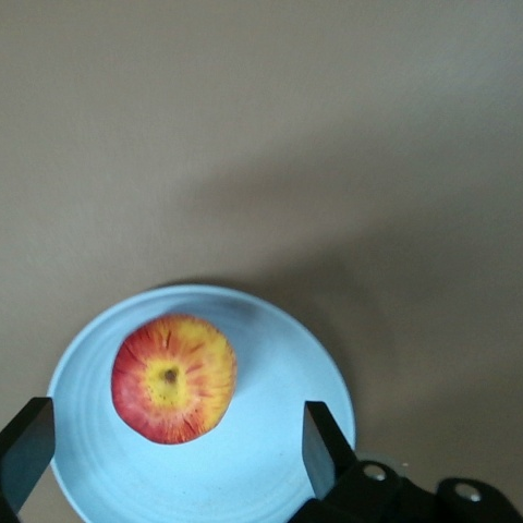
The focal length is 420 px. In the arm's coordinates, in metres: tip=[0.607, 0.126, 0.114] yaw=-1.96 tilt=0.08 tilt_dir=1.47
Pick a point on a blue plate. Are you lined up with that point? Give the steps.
Blue plate: pixel (242, 473)
Going straight down, the gripper lands at: (196, 369)
Gap right in the image ≈ 0.025 m
Gap up in the image ≈ -0.095 m
Image right, in the arm's axes = (cos(yaw), sin(yaw)) = (cos(-1.96), sin(-1.96)) = (-0.379, -0.925)
Image up, in the arm's axes = (-sin(yaw), cos(yaw)) = (0.925, -0.379)
Move = gap right × image right + gap up × image up = 0.025 × (-0.379, -0.925) + (-0.095) × (0.925, -0.379) = (-0.097, 0.013) m
Goal = tip + move = (0.607, 0.126) + (-0.097, 0.013) = (0.510, 0.139) m
Length of the move = √((-0.097)² + 0.013²) = 0.098 m
Lined up (within 0.02 m)? 0.098 ≥ 0.02, so no
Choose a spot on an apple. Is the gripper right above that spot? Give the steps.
Apple: pixel (174, 365)
Going straight down, the gripper lands at: (196, 369)
Gap right in the image ≈ -0.012 m
Gap up in the image ≈ 0.002 m
Image right, in the arm's axes = (cos(yaw), sin(yaw)) = (cos(-1.96), sin(-1.96)) = (-0.379, -0.925)
Image up, in the arm's axes = (-sin(yaw), cos(yaw)) = (0.925, -0.379)
Move = gap right × image right + gap up × image up = -0.012 × (-0.379, -0.925) + 0.002 × (0.925, -0.379) = (0.006, 0.010) m
Goal = tip + move = (0.607, 0.126) + (0.006, 0.010) = (0.613, 0.136) m
Length of the move = √(0.006² + 0.010²) = 0.012 m
Lined up (within 0.02 m)? 0.012 < 0.02, so yes
